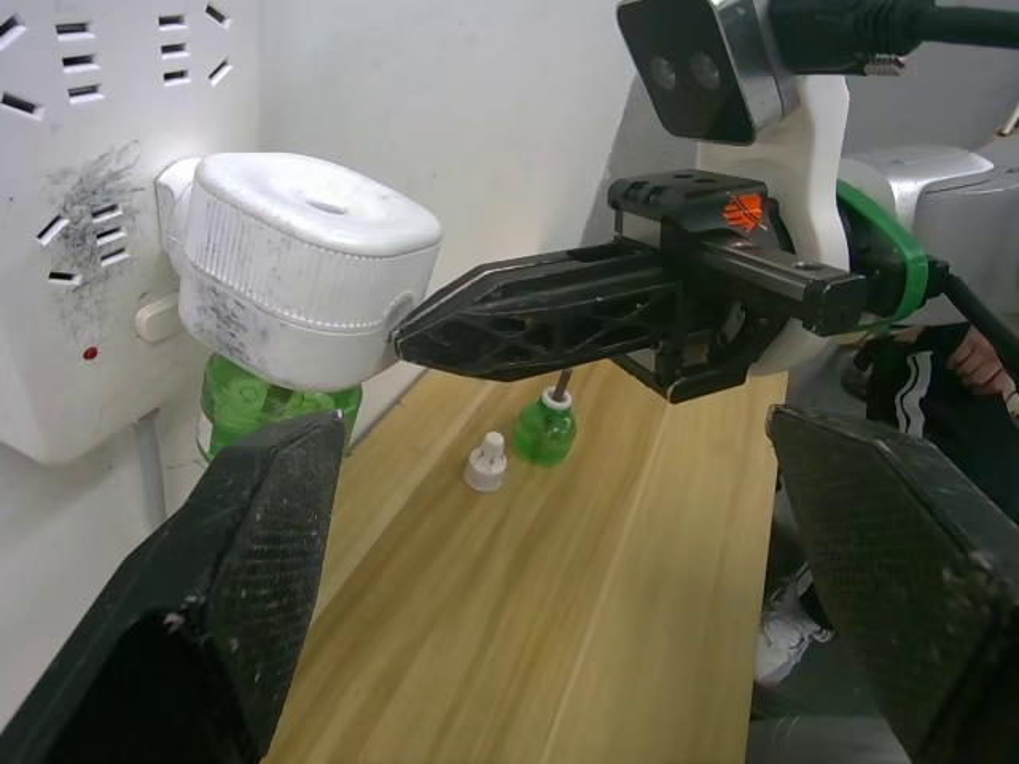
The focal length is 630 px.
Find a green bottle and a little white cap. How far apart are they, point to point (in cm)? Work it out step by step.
Green bottle: pixel (263, 406), depth ≈ 14.8 cm
Little white cap: pixel (486, 462), depth ≈ 43.2 cm
Difference in the image plane ≈ 6.8 cm
Depth difference = 43.2 - 14.8 = 28.4 cm
Straight-line distance = sqrt(difference in the image plane^2 + depth difference^2) = sqrt(6.8^2 + 28.4^2) = 29.2 cm
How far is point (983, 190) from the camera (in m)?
0.190
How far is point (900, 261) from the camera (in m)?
0.176
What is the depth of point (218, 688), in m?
0.061
